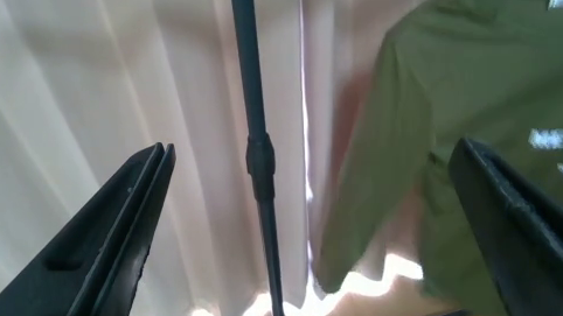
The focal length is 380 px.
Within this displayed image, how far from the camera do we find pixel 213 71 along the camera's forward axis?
57.4 cm

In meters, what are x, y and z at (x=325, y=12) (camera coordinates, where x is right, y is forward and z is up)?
(0.061, 0.529, 0.201)

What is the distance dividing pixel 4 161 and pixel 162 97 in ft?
0.860

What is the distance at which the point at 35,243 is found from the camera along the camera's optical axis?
685 mm

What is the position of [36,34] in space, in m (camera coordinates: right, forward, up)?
(-0.307, 0.478, 0.156)

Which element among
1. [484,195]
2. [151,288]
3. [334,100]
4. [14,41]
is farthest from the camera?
[151,288]

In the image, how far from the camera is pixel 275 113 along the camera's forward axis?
63.2cm

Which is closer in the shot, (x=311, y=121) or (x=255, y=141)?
(x=255, y=141)

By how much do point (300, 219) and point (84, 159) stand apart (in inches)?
16.66

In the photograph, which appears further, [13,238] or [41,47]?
[13,238]

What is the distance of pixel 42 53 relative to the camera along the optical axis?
0.493m

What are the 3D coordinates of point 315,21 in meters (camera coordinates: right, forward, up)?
(0.048, 0.535, 0.191)

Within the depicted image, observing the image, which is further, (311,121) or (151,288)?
(151,288)

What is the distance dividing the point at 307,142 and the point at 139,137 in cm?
27.9

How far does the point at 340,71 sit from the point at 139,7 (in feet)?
0.996

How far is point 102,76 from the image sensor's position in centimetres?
53.1

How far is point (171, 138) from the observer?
61.8 cm

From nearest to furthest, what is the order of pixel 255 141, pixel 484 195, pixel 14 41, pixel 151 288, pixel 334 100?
1. pixel 484 195
2. pixel 255 141
3. pixel 14 41
4. pixel 334 100
5. pixel 151 288

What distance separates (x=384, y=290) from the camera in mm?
1118

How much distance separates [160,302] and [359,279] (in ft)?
1.834

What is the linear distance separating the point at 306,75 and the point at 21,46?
38.2cm

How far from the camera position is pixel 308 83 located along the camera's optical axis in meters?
0.593

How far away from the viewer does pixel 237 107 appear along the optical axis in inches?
24.63
